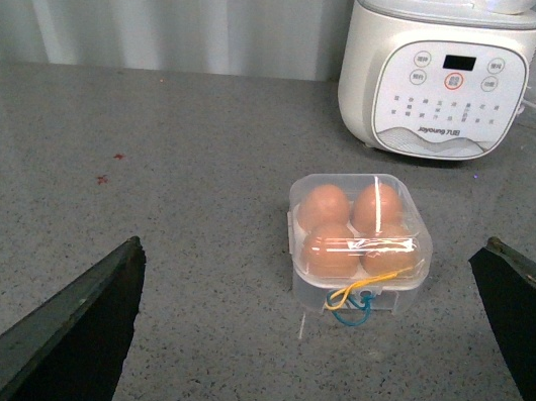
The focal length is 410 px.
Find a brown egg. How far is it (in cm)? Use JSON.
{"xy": [326, 204], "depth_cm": 31.7}
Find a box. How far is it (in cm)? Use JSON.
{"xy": [357, 229], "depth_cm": 31.1}
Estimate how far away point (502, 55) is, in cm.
39.0
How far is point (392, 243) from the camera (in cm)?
27.1
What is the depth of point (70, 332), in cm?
6.8
